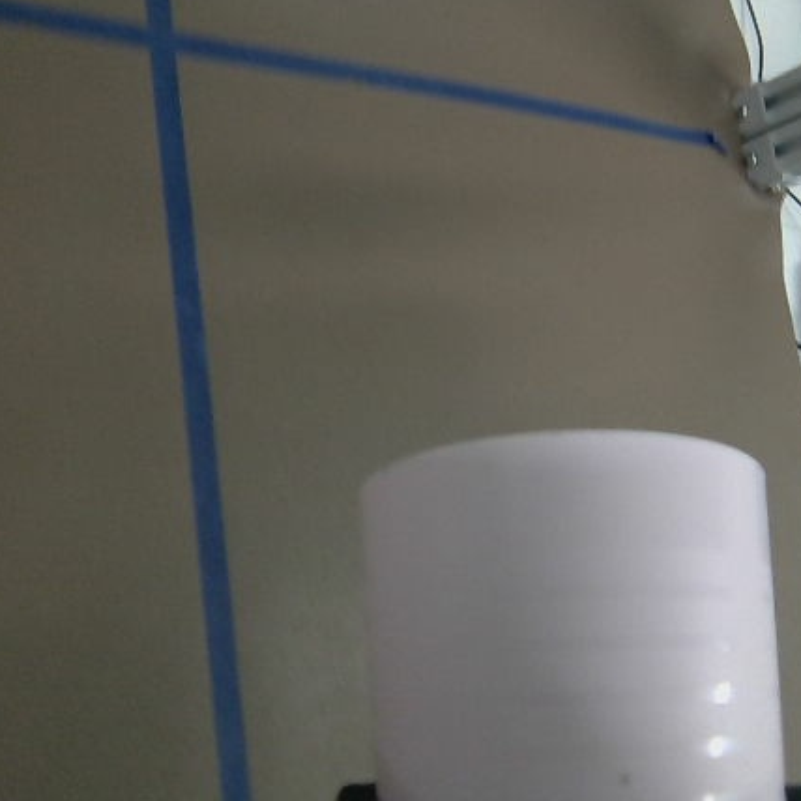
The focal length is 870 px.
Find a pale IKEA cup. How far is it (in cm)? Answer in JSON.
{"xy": [575, 627], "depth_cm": 11.3}
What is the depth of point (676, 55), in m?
0.546
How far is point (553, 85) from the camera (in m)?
0.466
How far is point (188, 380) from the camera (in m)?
0.312
